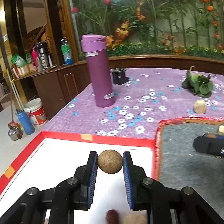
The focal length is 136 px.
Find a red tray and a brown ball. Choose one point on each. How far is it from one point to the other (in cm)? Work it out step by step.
Red tray: at (67, 136), depth: about 29.6 cm
Brown ball: at (109, 161), depth: about 10.8 cm
Offset in the image plane: about 9.6 cm
Depth offset = 29.6 - 10.8 = 18.8 cm
Distance = sqrt(offset in the image plane^2 + depth offset^2) = sqrt(9.6^2 + 18.8^2) = 21.1 cm
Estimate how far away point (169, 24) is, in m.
1.028
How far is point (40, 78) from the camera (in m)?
1.449
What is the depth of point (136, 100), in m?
0.427
